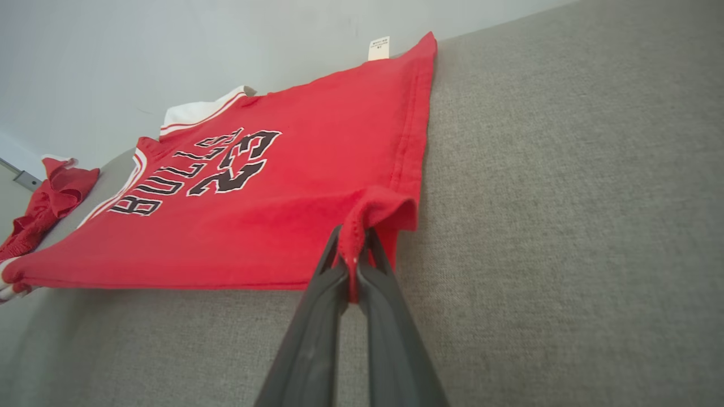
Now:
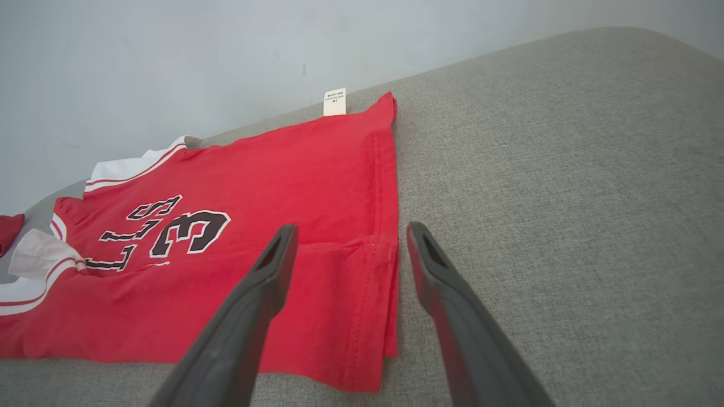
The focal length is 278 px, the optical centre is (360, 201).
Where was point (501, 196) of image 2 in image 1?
[577, 149]
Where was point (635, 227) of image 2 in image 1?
out of view
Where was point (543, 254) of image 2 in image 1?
[625, 211]
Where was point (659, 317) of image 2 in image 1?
out of view
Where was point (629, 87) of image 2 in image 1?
out of view
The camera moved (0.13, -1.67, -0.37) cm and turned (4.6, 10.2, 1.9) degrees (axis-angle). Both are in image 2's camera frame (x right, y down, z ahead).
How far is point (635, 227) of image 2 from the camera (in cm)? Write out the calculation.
Same point in image 1: out of view, so can't triangulate
Estimated depth: about 14.6 cm
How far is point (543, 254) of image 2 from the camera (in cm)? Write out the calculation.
Same point in image 1: (625, 211)
Lens distortion: too large to triangulate
Estimated depth: about 14.9 cm
